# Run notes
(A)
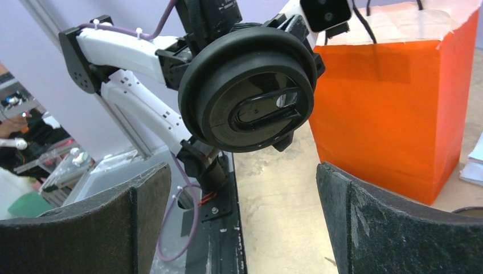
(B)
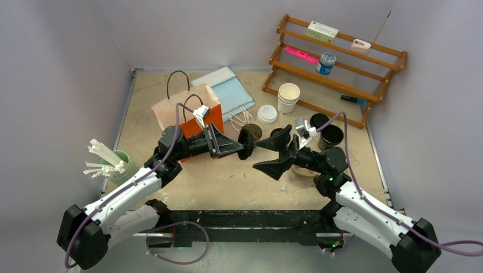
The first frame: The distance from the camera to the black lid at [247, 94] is 12.9 cm.
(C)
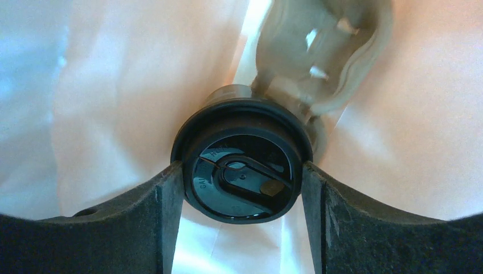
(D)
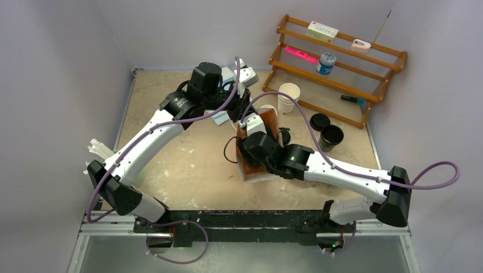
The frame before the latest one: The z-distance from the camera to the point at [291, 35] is 16.3 cm.
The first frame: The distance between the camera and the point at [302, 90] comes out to 13.4 cm.
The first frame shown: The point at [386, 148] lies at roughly 36.2 cm from the camera.
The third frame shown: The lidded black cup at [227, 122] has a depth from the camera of 13.6 cm.
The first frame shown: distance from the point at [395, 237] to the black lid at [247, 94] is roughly 8.8 cm
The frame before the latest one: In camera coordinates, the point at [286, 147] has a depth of 13.7 cm.
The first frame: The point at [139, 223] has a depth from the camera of 10.5 cm.
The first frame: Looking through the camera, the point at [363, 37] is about 29.5 cm away.
